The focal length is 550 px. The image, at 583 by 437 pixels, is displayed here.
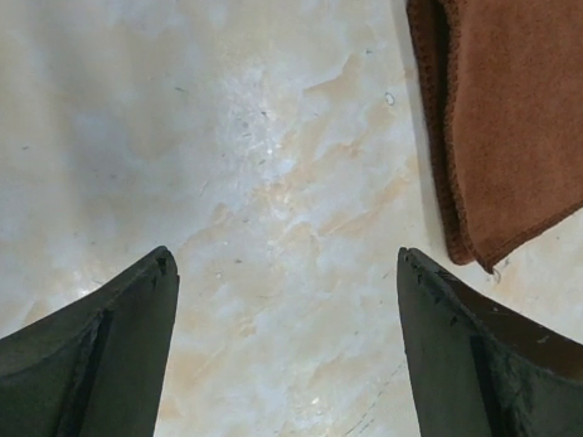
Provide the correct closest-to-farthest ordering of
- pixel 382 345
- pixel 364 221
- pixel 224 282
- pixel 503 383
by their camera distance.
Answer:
pixel 503 383
pixel 224 282
pixel 364 221
pixel 382 345

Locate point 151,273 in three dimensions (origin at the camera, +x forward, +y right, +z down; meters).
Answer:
(0.122, -0.031, 0.012)

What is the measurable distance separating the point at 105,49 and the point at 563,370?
0.157m

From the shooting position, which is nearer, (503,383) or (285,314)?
(503,383)

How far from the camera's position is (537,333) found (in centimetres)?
9.2

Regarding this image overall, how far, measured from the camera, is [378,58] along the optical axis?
221 mm

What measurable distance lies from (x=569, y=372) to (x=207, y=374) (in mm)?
172

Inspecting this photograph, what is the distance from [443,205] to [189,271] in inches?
4.88

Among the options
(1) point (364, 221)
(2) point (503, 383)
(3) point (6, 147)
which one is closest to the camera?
(2) point (503, 383)

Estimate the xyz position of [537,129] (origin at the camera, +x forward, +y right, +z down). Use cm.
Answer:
(26.9, 12.2, -4.5)

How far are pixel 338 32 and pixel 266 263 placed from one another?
3.78 inches

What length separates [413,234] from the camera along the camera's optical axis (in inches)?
10.07

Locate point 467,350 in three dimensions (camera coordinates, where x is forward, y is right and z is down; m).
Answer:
(0.094, 0.030, 0.022)

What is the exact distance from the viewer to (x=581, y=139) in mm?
287

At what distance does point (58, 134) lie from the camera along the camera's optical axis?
17.3 centimetres

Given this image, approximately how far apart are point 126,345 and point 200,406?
0.438 feet

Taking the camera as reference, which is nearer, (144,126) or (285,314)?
(144,126)

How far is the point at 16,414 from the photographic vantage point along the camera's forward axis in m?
0.062

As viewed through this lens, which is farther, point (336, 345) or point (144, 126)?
point (336, 345)

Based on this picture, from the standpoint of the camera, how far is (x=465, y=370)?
9.6 cm

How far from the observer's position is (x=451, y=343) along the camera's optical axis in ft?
0.339

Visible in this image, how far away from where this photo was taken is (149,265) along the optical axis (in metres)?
0.128

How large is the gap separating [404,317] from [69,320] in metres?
0.084
